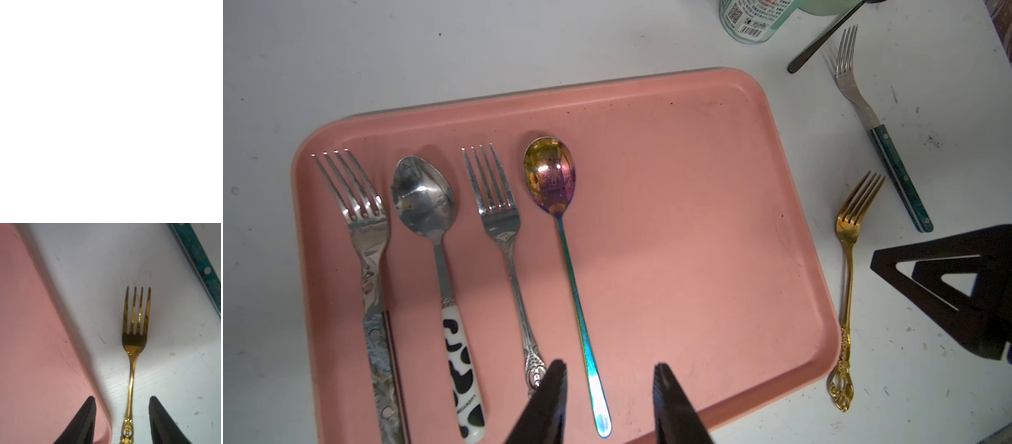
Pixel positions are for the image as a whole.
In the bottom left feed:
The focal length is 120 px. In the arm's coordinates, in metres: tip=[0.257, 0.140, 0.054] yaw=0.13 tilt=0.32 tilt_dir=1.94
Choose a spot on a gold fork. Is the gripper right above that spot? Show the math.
Gold fork: at (135, 341)
Where the gripper would land: (125, 373)
Gap right in the image ≈ 0.010 m
Gap up in the image ≈ 0.036 m
Image right, in the arm's axes = (cos(yaw), sin(yaw)) = (cos(0.13), sin(0.13)) = (0.992, 0.130)
Image up, in the arm's axes = (-sin(yaw), cos(yaw)) = (-0.130, 0.992)
Move = gap right × image right + gap up × image up = 0.010 × (0.992, 0.130) + 0.036 × (-0.130, 0.992) = (0.005, 0.037) m
Target = tip + move = (0.257, 0.140) + (0.005, 0.037) = (0.262, 0.177) m
Distance to move = √(0.005² + 0.037²) = 0.037 m
Lined up (within 0.02 m)? 0.037 ≥ 0.02, so no
